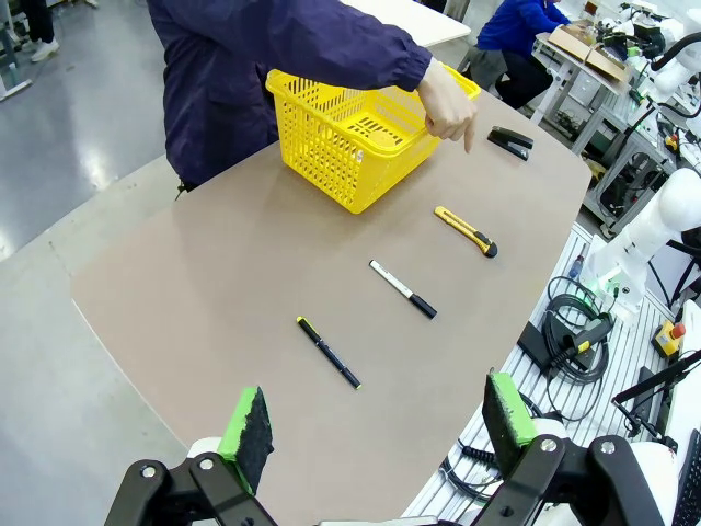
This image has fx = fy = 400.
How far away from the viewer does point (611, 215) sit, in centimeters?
Roughly 219.4cm.
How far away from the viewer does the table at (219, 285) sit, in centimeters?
Roughly 57.7cm.
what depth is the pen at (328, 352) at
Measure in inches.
Roughly 21.6in.
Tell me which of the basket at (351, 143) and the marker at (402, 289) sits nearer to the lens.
The basket.
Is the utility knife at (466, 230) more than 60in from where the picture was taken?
No.
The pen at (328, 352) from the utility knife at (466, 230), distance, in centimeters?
Roughly 36.4cm.
